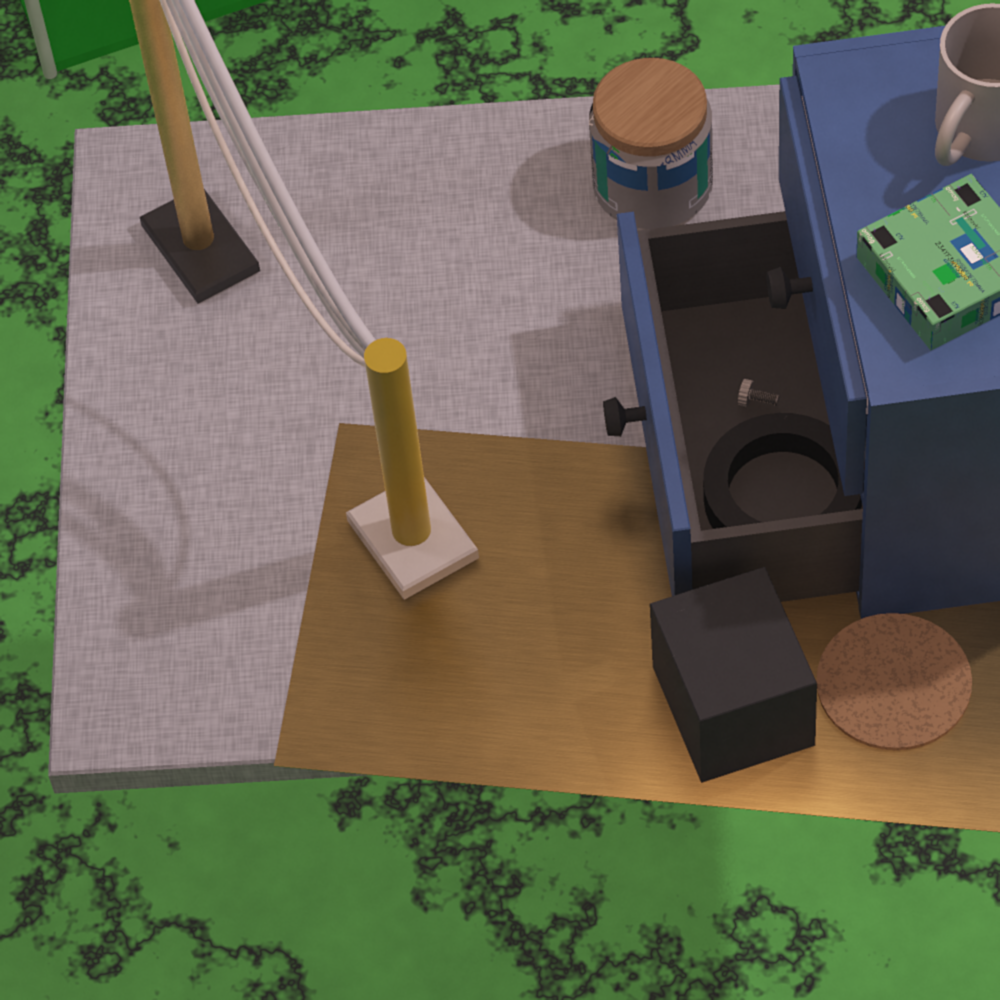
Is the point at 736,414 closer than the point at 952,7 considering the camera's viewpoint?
Yes

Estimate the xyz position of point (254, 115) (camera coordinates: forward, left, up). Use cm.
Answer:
(377.3, 25.8, 40.5)

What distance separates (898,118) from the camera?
234.5 cm

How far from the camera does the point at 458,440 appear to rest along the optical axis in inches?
99.98

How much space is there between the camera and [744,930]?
10.591 ft

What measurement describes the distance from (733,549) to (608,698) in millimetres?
137

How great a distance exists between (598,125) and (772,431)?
0.864 ft

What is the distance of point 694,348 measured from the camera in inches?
100.58

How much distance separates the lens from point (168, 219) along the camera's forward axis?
2.643 metres

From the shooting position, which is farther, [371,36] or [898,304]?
[371,36]

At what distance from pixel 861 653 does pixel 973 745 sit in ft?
0.328

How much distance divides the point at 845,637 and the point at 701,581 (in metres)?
0.109

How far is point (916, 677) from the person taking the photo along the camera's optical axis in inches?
94.82

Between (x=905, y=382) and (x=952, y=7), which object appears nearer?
(x=905, y=382)

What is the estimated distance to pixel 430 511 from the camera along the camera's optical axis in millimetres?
2491

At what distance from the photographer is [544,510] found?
2503mm

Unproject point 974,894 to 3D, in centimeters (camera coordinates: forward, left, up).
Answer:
(323.4, -42.8, -35.6)
